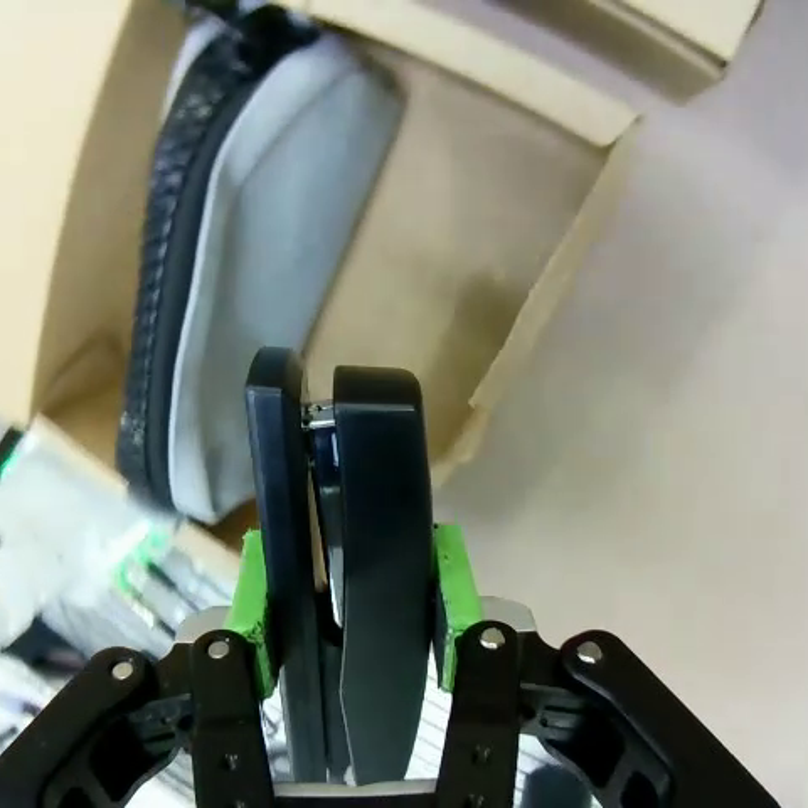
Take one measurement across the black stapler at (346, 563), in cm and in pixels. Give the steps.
True size ≈ 3.4 cm
Opposite edges: (268, 571), (434, 554)
Apparent size = sqrt((434 - 268)^2 + (571 - 554)^2) = 167 px
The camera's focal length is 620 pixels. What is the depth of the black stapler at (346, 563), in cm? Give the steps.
Distance from the camera = focal length * true size / apparent size = 620 * 3.4 / 167 = 12.6 cm
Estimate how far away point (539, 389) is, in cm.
27.0
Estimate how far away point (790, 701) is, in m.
0.266
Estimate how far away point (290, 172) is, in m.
0.208
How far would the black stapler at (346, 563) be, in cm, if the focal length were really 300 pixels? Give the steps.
Distance from the camera = focal length * true size / apparent size = 300 * 3.4 / 167 = 6.1 cm
